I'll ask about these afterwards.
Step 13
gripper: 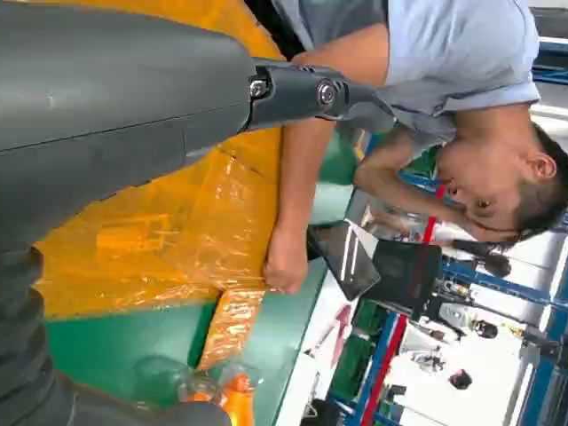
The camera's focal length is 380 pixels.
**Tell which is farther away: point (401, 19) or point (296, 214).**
point (296, 214)

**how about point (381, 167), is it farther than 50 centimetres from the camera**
yes

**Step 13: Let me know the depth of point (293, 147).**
50.7 centimetres

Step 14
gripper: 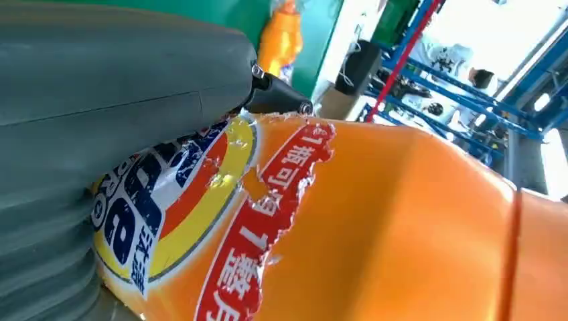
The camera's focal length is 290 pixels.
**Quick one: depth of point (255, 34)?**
47.8 centimetres

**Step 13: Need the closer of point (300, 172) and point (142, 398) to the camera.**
point (142, 398)

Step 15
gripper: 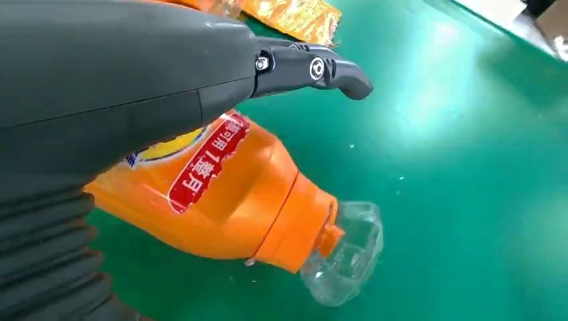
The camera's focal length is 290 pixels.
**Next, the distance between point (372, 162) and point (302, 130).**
6.1 centimetres

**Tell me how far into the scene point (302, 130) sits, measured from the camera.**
22.0 centimetres

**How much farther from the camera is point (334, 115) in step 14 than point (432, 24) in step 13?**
65.6 centimetres

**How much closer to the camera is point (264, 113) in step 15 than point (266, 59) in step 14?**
26.2 centimetres

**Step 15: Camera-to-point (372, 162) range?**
22.6 centimetres

